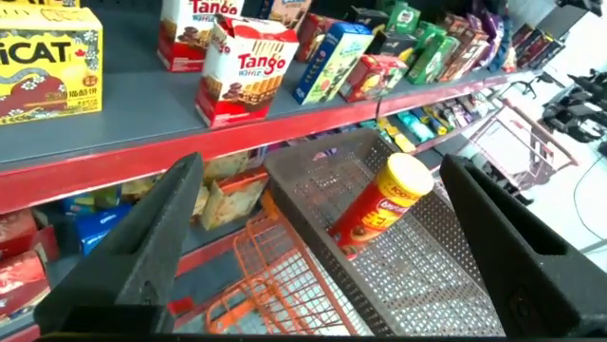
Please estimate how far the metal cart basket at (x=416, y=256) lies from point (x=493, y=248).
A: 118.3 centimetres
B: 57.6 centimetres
B
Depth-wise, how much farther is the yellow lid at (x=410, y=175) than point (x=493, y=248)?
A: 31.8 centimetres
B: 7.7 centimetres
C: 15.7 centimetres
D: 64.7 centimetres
A
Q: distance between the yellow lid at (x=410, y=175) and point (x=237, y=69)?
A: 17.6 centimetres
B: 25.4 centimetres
B
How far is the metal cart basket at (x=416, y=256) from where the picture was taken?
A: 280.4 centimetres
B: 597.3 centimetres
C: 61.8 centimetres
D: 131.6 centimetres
C
